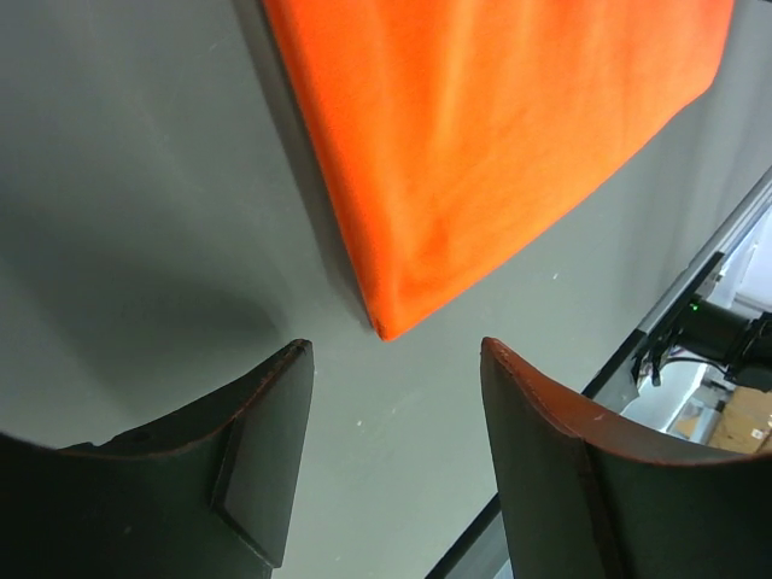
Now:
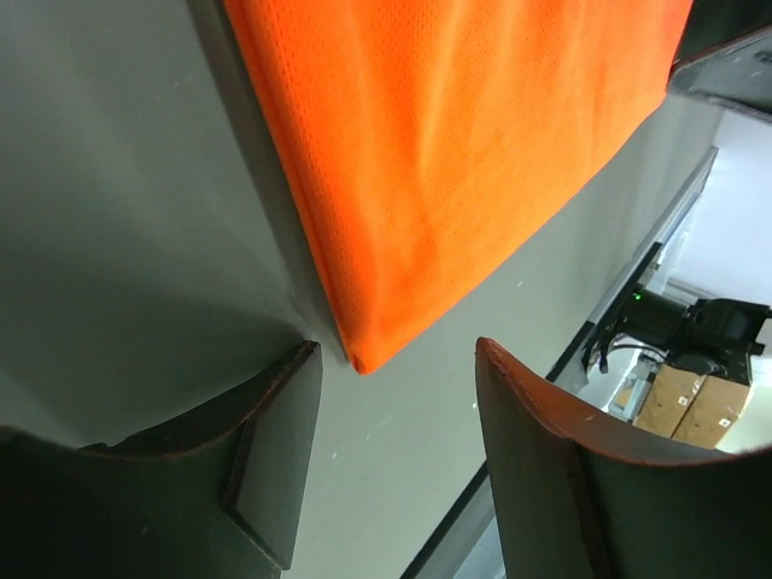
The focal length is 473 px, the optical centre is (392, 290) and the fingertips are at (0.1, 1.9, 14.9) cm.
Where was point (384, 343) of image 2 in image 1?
[406, 311]
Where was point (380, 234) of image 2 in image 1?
[401, 201]
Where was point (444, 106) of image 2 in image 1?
[464, 80]
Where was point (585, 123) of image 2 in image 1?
[614, 103]
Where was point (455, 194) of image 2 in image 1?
[477, 168]
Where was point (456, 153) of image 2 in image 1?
[478, 127]
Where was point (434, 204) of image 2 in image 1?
[456, 176]
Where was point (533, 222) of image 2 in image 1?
[561, 203]
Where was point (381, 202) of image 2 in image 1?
[402, 169]
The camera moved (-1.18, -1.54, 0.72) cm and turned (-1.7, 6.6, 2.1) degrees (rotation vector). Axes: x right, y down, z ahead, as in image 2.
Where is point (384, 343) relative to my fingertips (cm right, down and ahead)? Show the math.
Same point in image 1: (406, 311)
Lens distortion: small
Without the rotation = (406, 311) rotated by (1.7, -6.6, -2.1) degrees = (352, 297)
Disparity in y = 297 - 343 = -46 px
Pixels from centre = 297 - 290 = 7 px
Depth = (focal length * move down - pixels from centre * move ahead) / disparity = (473 * (-1.54) - 7 * 0.72) / (-46) = (-728.42 - 5.04) / (-46) = -733.46 / (-46) = 15.9 cm
Right of the camera = (x - centre x) * depth / focal length = (384 - 392) * 15.9 / 473 = -0.3 cm
Down from the camera = (y - centre y) * depth / focal length = (343 - 290) * 15.9 / 473 = 1.8 cm
From the fingertips = (right, down, depth) - fingertips = (-0.3, 1.8, 15.9) - (0.1, 1.9, 14.9) = (-0.4, -0.1, 1.0) cm
If I closed now, would that point be between the fingertips? maybe
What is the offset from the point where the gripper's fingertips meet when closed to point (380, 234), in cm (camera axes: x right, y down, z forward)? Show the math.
Same point in image 1: (401, 201)
Lens distortion: small
Without the rotation = (401, 201) rotated by (1.7, -6.6, -2.1) degrees = (343, 187)
Disparity in y = 187 - 234 = -47 px
Pixels from centre = 187 - 290 = -103 px
Depth = (focal length * move down - pixels from centre * move ahead) / disparity = (473 * (-1.54) - (-103) * 0.72) / (-47) = (-728.42 - (-74.16)) / (-47) = -654.26 / (-47) = 13.9 cm
Right of the camera = (x - centre x) * depth / focal length = (380 - 392) * 13.9 / 473 = -0.4 cm
Down from the camera = (y - centre y) * depth / focal length = (234 - 290) * 13.9 / 473 = -1.6 cm
From the fingertips = (right, down, depth) - fingertips = (-0.4, -1.6, 13.9) - (0.1, 1.9, 14.9) = (-0.5, -3.5, -1.0) cm
If I closed now, would that point be between the fingertips? no
